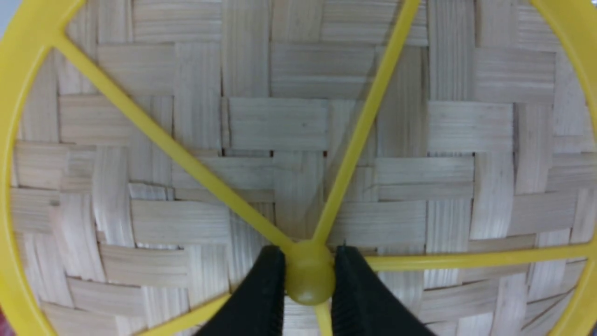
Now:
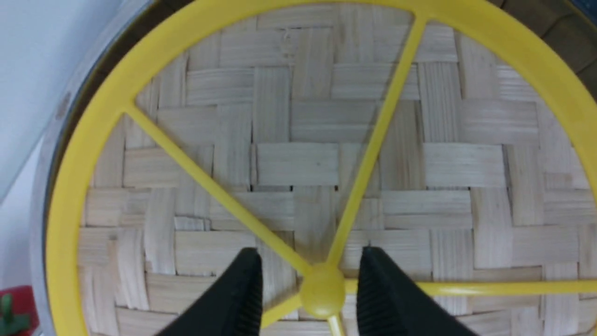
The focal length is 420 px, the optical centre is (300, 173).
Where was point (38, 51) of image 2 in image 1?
out of view
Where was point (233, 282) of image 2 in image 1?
on the gripper
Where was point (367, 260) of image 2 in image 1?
on the gripper
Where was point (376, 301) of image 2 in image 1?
on the gripper
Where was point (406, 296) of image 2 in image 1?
on the gripper
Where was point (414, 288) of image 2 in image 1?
on the gripper
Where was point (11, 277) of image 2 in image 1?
out of view
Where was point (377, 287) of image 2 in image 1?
on the gripper
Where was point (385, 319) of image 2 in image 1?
on the gripper
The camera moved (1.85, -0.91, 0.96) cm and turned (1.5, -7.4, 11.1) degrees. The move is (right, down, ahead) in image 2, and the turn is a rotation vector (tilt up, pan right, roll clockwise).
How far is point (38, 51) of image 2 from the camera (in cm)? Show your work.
Match in image 1: out of view, so can't triangulate
Depth by eye ≈ 21.2 cm
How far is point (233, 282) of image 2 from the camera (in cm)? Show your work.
Match in image 1: it moves with the camera, so can't triangulate
Depth by eye ≈ 9.3 cm
